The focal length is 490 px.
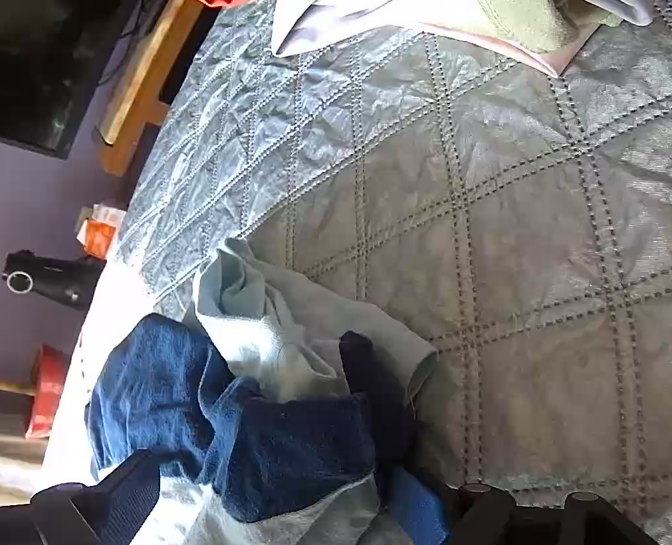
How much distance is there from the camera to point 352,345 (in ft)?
0.484

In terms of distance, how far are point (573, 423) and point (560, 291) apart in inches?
1.42

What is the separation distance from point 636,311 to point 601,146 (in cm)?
5.1

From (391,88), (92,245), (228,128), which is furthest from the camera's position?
(92,245)

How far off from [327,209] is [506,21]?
0.123 m

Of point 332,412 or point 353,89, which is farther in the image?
point 353,89

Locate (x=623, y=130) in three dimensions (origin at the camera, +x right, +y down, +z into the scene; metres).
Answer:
(0.085, -0.045, 0.126)

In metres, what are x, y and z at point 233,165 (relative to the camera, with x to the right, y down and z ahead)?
(-0.067, -0.074, 0.330)

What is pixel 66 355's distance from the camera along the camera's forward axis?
110.7 centimetres

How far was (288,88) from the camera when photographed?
0.303m

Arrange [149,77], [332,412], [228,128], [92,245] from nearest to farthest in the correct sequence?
[332,412], [228,128], [149,77], [92,245]

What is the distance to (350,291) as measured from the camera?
0.201 meters

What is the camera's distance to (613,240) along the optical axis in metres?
0.122

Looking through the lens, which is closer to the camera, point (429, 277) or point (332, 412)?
point (332, 412)

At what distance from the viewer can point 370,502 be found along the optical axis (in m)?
0.130

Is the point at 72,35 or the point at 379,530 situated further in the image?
the point at 72,35

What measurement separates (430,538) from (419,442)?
5.5cm

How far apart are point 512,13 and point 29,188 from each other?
49.19 inches

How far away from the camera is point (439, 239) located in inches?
6.78

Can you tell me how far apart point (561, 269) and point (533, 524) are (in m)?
0.077

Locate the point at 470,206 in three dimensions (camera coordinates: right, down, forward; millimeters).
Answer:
(46, -23, 166)

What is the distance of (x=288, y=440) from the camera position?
4.27 inches

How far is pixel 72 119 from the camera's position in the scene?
0.935m
